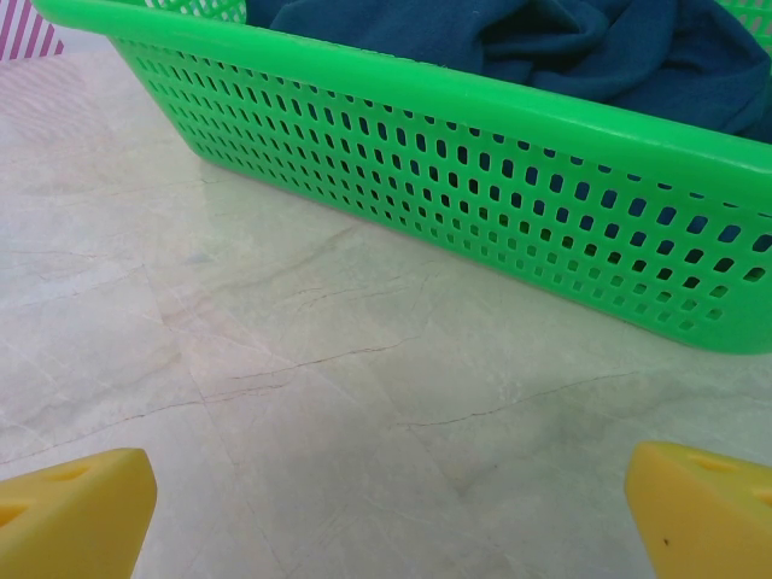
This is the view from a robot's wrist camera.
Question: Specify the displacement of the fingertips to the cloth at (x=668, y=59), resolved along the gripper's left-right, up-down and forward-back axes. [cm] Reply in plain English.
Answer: Measured from the fingertips in the gripper frame, the cloth at (x=668, y=59) lies 14.7 cm to the right, 7.3 cm up and 20.5 cm forward.

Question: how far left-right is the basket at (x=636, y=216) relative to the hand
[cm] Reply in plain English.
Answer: The left-right offset of the basket with respect to the end effector is 7.0 cm to the right.

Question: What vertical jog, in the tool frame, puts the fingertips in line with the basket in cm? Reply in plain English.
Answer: In the gripper frame, the basket's up/down displacement from the approach line is 3.3 cm up.

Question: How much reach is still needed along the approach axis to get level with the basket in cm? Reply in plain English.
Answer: The forward distance from the fingertips along the tool axis to the basket is 6.1 cm.

